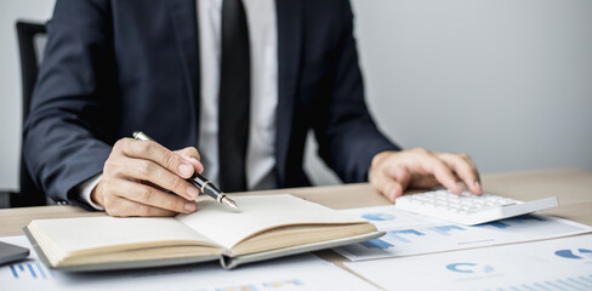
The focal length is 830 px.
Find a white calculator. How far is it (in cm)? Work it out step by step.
Position in the image: (470, 206)
Opposite edges: (394, 204), (557, 205)
Span in the image = √((557 - 394)² + (205 - 204)²) = 163 px
Real span ≈ 16.5 cm
Distance from the camera = focal length × real span / span in the image = 830 × 16.5 / 163 = 84.0 cm
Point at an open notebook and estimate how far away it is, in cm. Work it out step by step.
Position in the image: (197, 235)
Opposite edges: (34, 245), (381, 233)
Span in the image = √((381 - 34)² + (245 - 233)²) = 347 px
Real span ≈ 27.9 cm
Distance from the camera = focal length × real span / span in the image = 830 × 27.9 / 347 = 66.7 cm
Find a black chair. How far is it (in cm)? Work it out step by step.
Position in the image: (29, 76)
Opposite edges: (27, 205), (32, 23)
Span in the image = √((32 - 27)² + (205 - 23)²) = 182 px
Real span ≈ 27.0 cm
Distance from the camera = focal length × real span / span in the image = 830 × 27.0 / 182 = 123.1 cm
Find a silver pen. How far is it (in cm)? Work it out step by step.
Position in the image: (200, 181)
Opposite edges: (135, 131), (239, 209)
Span in the image = √((239 - 135)² + (209 - 131)²) = 130 px
Real span ≈ 11.8 cm
Distance from the camera = focal length × real span / span in the image = 830 × 11.8 / 130 = 75.3 cm
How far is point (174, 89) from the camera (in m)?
1.119
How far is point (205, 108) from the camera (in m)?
1.170
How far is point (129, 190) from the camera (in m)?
0.762
